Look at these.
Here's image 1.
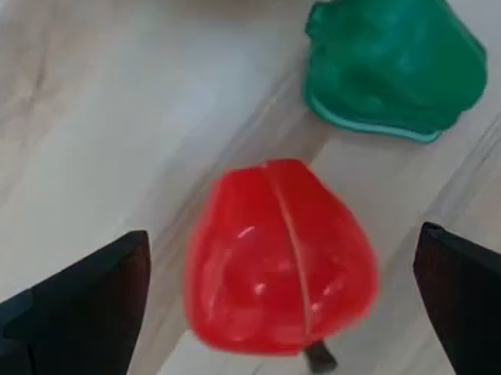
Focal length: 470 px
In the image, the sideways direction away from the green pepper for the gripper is left.
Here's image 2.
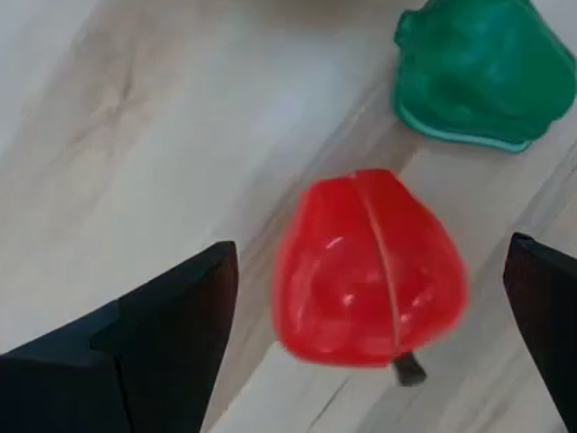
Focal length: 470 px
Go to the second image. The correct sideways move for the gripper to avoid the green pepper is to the left.
